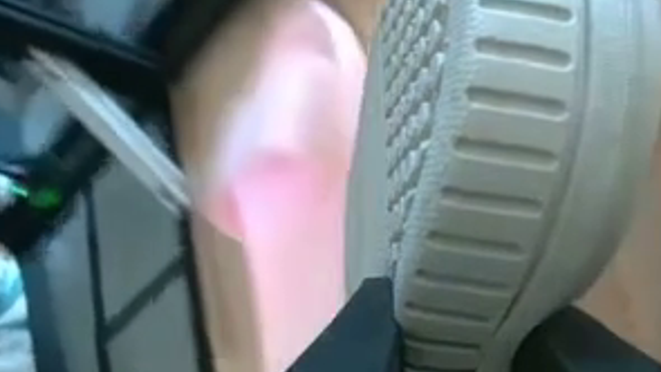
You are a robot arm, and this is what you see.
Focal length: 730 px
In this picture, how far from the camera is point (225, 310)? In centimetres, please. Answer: 48.6 cm
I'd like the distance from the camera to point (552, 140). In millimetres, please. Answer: 74 mm
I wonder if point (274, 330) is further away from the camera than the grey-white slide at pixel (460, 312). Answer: Yes
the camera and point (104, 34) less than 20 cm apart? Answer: No
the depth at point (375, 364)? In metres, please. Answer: 0.076 m
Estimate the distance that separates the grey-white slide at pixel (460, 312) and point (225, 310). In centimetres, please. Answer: 41.6 cm
